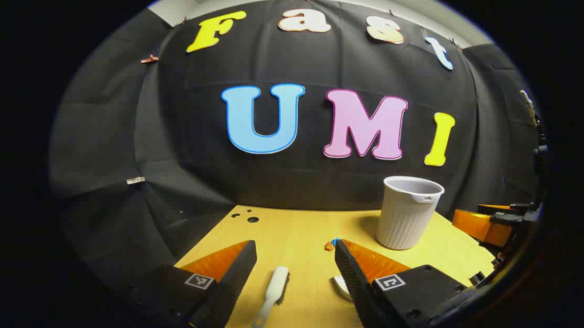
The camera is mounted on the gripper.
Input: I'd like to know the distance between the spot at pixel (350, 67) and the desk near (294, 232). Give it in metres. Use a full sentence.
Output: The vector from the spot at pixel (350, 67) to the desk near (294, 232) has a length of 0.733 metres.
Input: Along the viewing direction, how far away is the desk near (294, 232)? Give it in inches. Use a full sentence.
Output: The depth of the desk near (294, 232) is 23.0 inches.
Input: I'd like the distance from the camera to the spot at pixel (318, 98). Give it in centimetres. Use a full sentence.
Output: The spot at pixel (318, 98) has a depth from the camera of 54.9 centimetres.
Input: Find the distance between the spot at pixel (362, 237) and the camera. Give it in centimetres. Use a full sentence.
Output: From the lens, the spot at pixel (362, 237) is about 51.4 centimetres away.
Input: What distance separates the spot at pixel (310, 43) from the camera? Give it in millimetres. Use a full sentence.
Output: The spot at pixel (310, 43) appears at a camera distance of 467 millimetres.
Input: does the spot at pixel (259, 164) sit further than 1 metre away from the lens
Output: No
